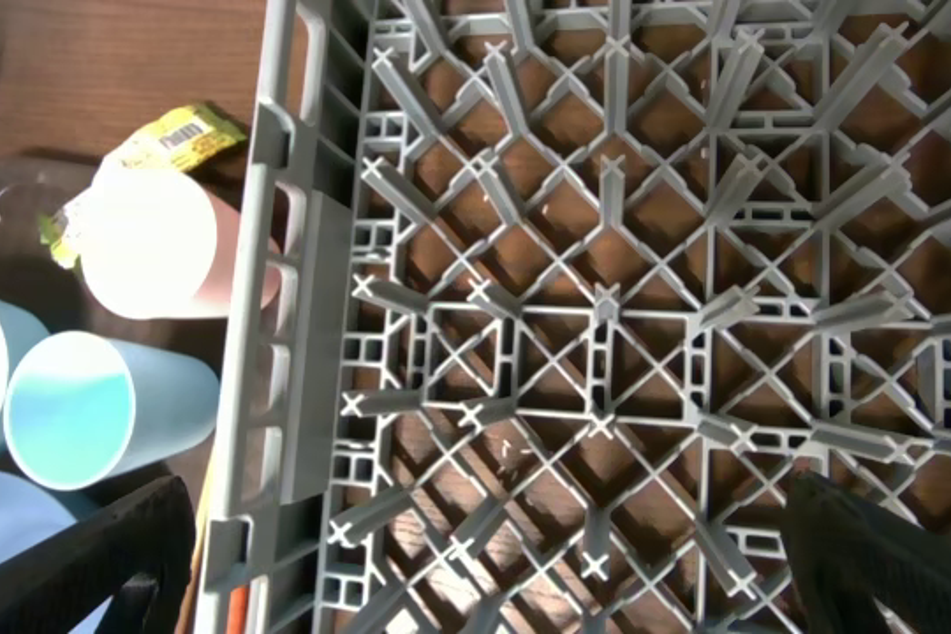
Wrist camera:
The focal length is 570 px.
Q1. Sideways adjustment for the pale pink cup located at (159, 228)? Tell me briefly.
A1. 168 mm to the left.

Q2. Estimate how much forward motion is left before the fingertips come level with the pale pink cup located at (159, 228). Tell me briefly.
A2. Estimated 203 mm.

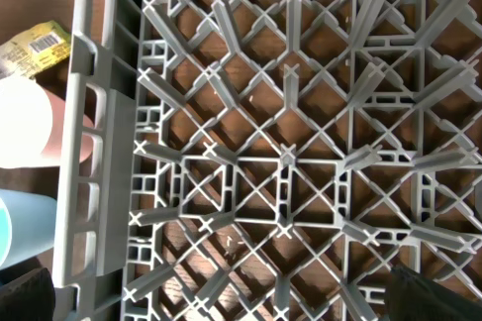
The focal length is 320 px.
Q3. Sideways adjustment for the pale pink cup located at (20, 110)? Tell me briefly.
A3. 169 mm to the left.

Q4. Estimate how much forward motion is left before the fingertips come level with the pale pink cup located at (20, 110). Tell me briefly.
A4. Estimated 190 mm.

